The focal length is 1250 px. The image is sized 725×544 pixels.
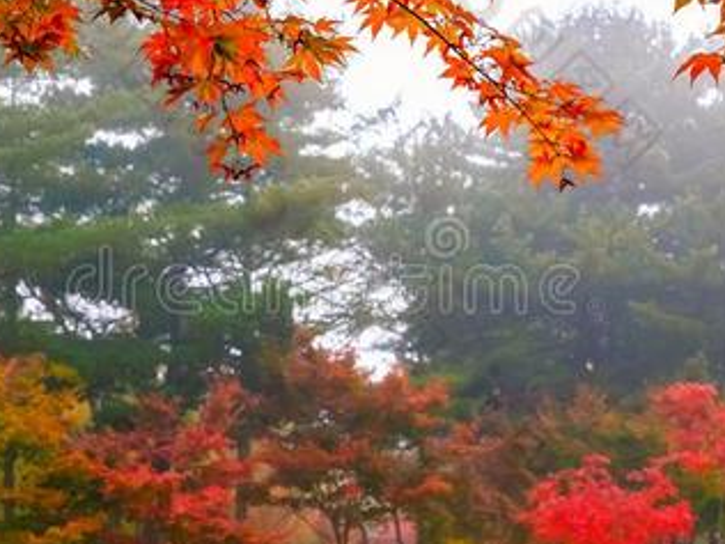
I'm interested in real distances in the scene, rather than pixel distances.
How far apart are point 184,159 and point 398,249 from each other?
6046mm

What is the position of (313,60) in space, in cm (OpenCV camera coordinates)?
(-17, -72, 426)

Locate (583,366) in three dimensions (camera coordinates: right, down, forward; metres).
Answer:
(5.81, 2.46, 32.88)

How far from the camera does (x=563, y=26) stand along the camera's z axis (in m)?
39.8

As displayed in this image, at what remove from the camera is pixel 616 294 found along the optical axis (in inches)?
1272

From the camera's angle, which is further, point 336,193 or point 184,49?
point 336,193

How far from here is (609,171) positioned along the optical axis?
3564 cm

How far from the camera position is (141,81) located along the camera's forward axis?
99.8 feet

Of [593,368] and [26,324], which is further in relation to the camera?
[593,368]

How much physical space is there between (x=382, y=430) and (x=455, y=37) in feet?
61.2

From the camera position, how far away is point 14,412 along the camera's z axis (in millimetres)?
18961

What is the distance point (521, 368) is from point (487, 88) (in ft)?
89.6

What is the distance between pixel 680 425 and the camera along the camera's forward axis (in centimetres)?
2422

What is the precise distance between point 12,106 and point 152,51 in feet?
76.2

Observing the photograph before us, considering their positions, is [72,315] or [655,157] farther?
[655,157]

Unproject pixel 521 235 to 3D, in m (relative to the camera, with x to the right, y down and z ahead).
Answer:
(4.24, -0.98, 33.24)

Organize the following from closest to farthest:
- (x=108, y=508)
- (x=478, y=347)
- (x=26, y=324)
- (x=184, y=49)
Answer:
(x=184, y=49), (x=108, y=508), (x=26, y=324), (x=478, y=347)

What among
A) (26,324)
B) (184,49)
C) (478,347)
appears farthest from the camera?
(478,347)

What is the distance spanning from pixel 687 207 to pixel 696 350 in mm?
3741

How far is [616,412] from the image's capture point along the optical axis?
27620 mm

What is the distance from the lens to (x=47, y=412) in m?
19.8

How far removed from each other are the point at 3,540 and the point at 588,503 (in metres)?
9.63

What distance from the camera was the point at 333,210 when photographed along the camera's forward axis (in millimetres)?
29349
